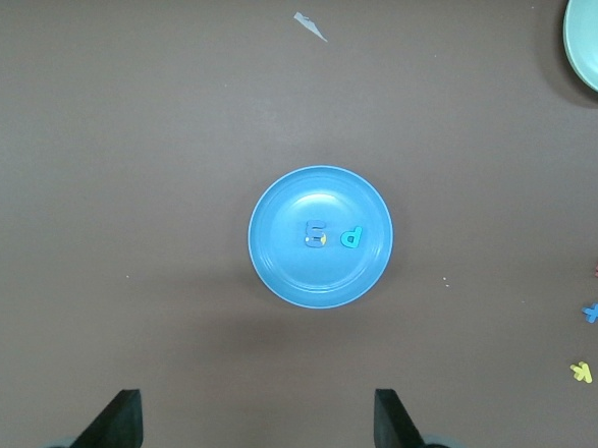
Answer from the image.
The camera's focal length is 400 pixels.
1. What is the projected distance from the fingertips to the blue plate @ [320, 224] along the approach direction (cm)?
39.4
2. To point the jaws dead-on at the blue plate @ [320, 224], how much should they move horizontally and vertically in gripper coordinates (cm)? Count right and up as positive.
[6.0, 6.2]
